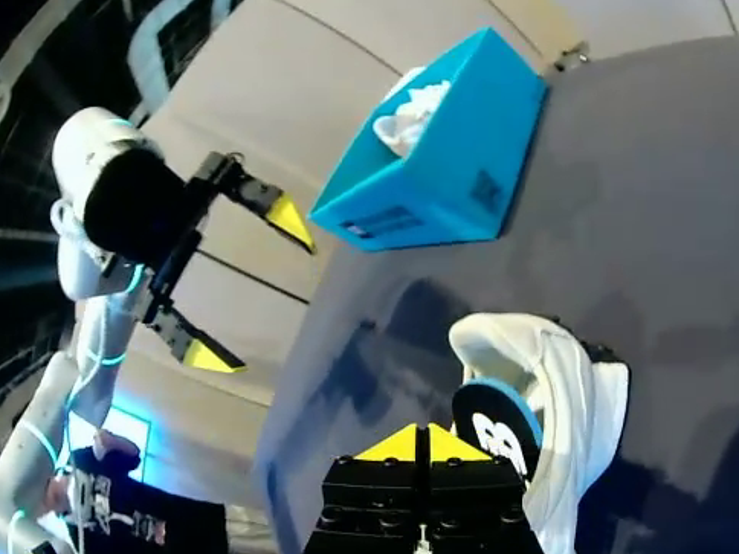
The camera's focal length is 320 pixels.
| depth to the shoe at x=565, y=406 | 12.2cm. |
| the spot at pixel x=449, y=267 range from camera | 39.5cm. |
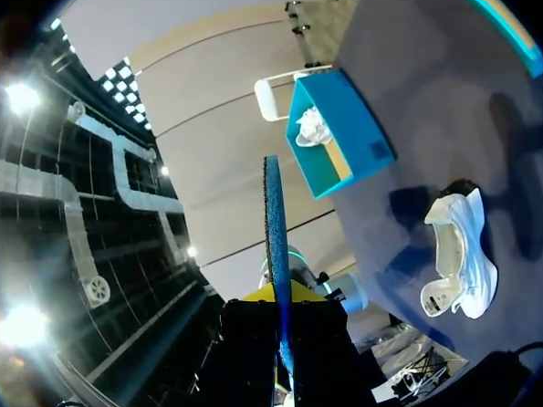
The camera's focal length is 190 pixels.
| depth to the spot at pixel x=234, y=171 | 188.0cm. |
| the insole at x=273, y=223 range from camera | 9.2cm. |
